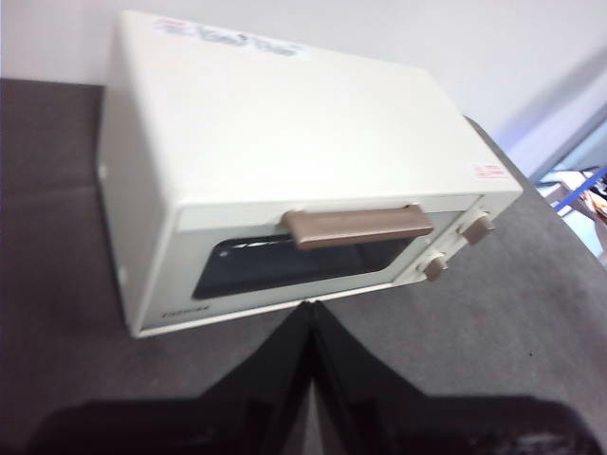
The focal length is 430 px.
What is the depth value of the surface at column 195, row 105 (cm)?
30.8cm
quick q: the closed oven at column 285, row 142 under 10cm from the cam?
No
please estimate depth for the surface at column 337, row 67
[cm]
44.0cm
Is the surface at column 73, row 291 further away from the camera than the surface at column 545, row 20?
No
